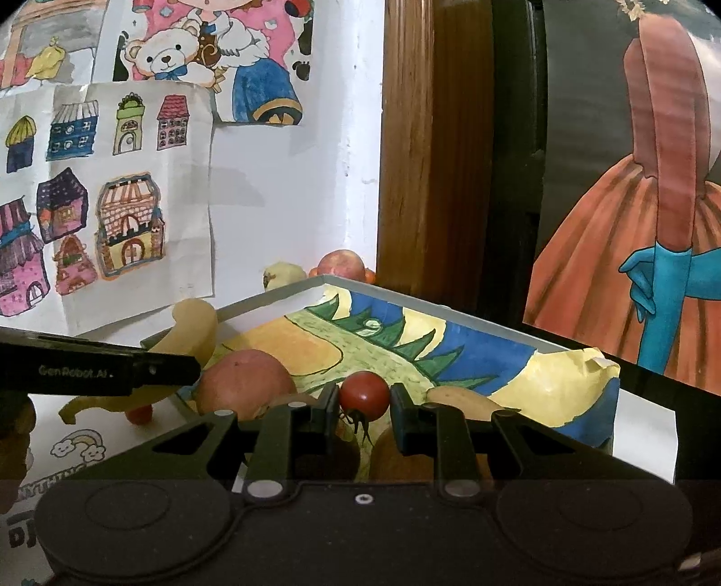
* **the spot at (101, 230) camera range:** 0.258 meters.
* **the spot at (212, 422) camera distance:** 0.081 meters.
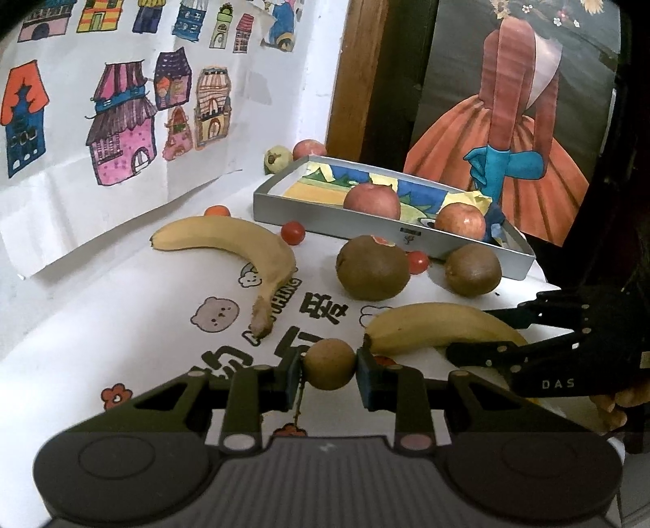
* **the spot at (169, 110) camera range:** 0.236 meters.
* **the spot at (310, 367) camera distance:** 0.137 meters.
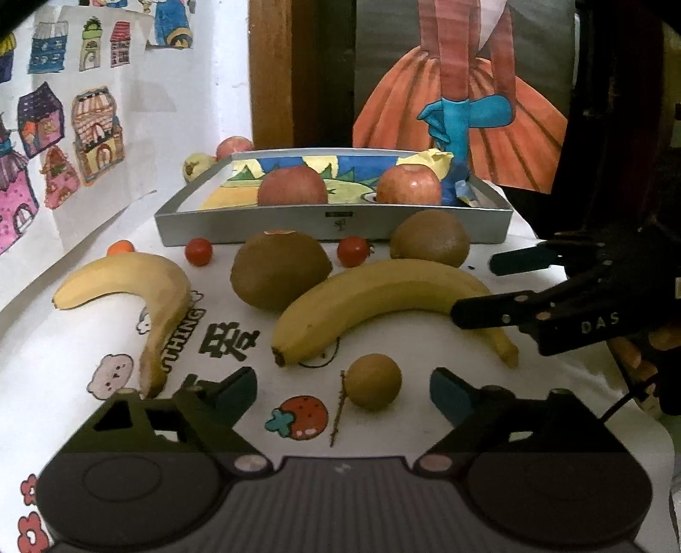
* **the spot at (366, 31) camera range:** 0.544 meters.
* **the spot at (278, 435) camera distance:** 0.141 meters.
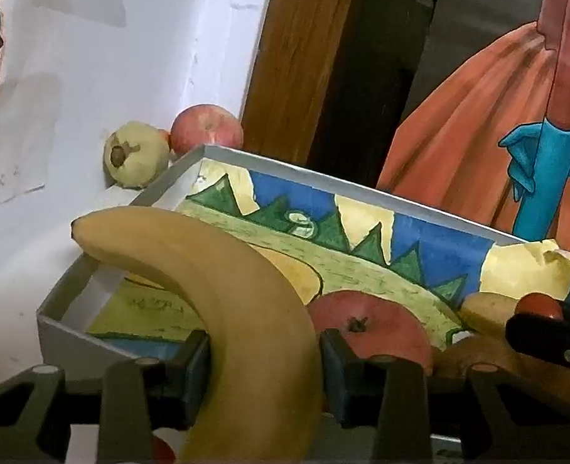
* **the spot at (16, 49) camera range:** 0.201 meters.
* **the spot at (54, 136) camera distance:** 0.272 meters.
